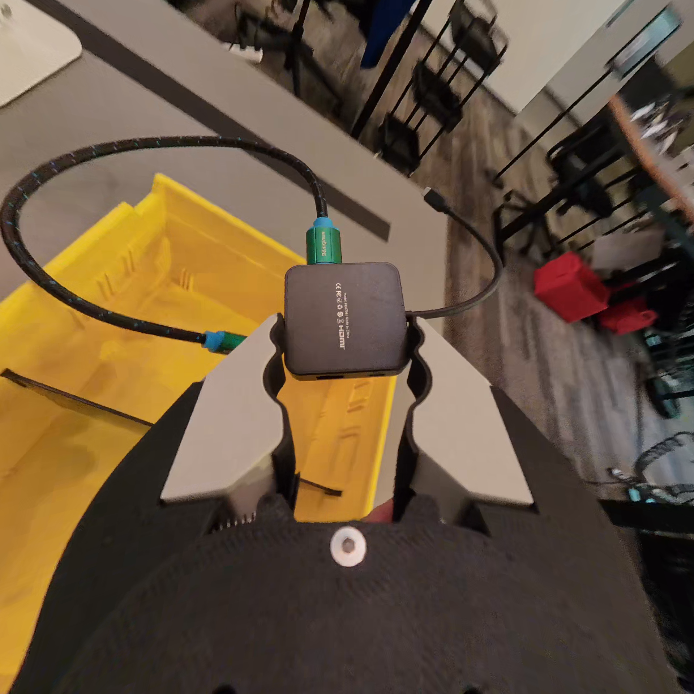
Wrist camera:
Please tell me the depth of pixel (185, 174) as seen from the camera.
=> 32.4 cm
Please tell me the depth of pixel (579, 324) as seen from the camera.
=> 241.2 cm
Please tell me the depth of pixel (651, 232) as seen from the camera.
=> 238.2 cm
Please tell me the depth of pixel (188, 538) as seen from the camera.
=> 5.4 cm
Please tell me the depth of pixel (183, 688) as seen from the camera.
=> 3.6 cm
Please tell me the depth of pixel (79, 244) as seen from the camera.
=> 15.8 cm
